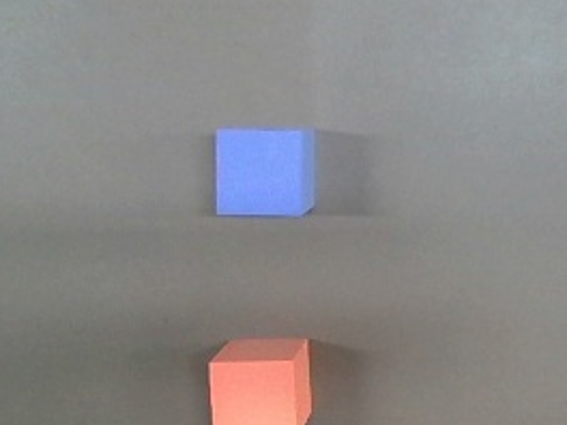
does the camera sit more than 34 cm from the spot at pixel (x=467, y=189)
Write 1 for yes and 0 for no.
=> 1
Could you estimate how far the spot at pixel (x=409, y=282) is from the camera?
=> The distance between the lens and the spot at pixel (x=409, y=282) is 65 cm.
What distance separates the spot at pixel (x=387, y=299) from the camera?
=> The z-distance from the camera to the spot at pixel (x=387, y=299) is 65 cm.
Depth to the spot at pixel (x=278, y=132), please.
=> The estimated depth of the spot at pixel (x=278, y=132) from the camera is 59 cm.
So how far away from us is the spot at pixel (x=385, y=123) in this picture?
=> The z-distance from the camera to the spot at pixel (x=385, y=123) is 63 cm.
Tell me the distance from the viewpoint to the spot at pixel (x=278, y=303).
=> As far as I can tell, the spot at pixel (x=278, y=303) is 67 cm from the camera.
